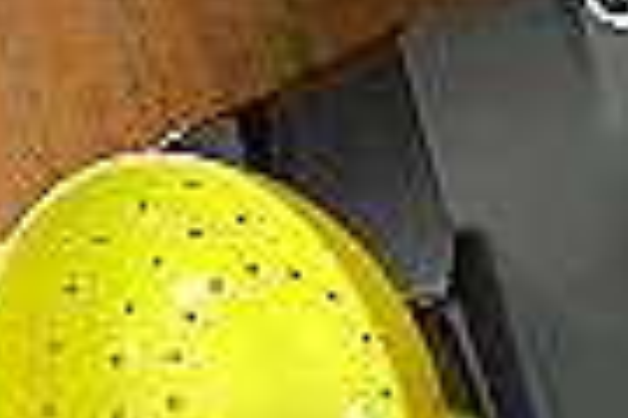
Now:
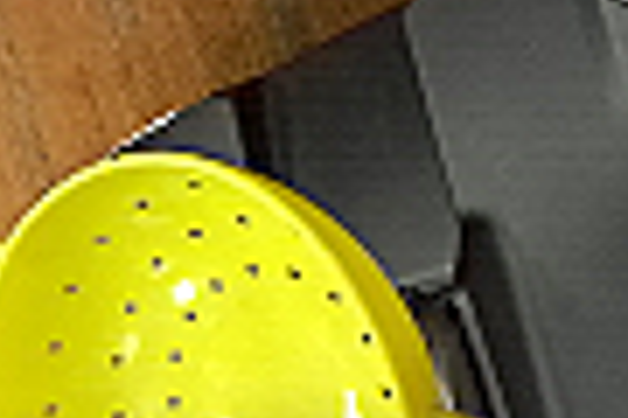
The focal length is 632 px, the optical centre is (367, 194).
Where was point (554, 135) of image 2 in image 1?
[544, 154]
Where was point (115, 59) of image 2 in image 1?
[125, 79]
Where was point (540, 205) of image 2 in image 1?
[531, 221]
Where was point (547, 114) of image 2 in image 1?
[537, 133]
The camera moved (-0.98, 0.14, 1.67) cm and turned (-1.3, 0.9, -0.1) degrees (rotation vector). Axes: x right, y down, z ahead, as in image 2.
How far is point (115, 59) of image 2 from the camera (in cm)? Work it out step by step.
In image 1: (125, 79)
Lens distortion: small
Without the rotation = (125, 79) rotated by (1.3, -0.9, 0.1) degrees = (113, 63)
Parallax in y = 63 - 59 = 4 px, too small to triangulate
Depth ~ 103.0 cm
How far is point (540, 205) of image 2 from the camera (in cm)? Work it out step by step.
In image 1: (531, 221)
Lens distortion: small
Without the rotation = (531, 221) rotated by (1.3, -0.9, 0.1) degrees = (520, 207)
Parallax in x = 520 - 540 = -20 px
Pixels from centre = 520 - 367 = 153 px
Depth = (focal length * move right - pixels from centre * move ahead) / parallax = (632 * (-0.98) - 153 * 1.67) / (-20) = (-619.36 - 255.51) / (-20) = -874.87 / (-20) = 43.7 cm
